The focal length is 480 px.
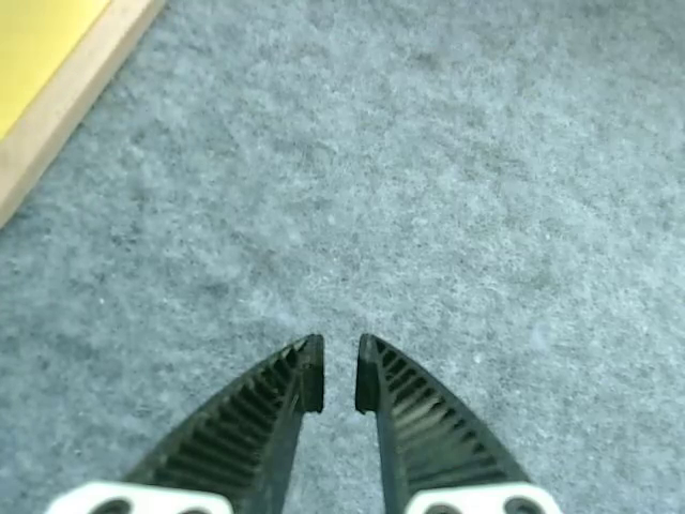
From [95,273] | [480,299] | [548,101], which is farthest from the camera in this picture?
[548,101]

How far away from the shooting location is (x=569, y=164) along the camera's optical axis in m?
0.196

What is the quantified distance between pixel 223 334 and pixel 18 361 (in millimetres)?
53

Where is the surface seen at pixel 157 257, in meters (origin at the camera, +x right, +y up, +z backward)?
(-0.059, 0.000, -0.145)

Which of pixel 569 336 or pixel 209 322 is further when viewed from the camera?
pixel 569 336

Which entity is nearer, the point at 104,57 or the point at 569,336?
the point at 104,57

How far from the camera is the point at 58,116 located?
0.463 ft

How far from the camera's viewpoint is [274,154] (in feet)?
0.537

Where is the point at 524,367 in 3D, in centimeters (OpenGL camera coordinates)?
(5.8, -3.7, -16.4)

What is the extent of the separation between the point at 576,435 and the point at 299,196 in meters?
0.123

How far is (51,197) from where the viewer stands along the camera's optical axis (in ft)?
0.469

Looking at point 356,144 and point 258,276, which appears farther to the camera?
point 356,144

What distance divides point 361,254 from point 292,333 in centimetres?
3.5

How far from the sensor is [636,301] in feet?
0.602

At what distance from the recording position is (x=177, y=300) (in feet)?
0.470

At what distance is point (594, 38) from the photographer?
0.718 ft

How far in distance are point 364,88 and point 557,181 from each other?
84mm

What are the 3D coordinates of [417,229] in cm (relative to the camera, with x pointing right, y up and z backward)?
(2.2, 1.0, -17.0)

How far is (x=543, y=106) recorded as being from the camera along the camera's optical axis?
0.200 metres

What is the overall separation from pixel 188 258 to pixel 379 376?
75 mm

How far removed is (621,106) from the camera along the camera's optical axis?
212 millimetres

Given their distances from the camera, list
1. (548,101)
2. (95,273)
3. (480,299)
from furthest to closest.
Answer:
(548,101) > (480,299) > (95,273)

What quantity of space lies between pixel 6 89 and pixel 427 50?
14.4cm
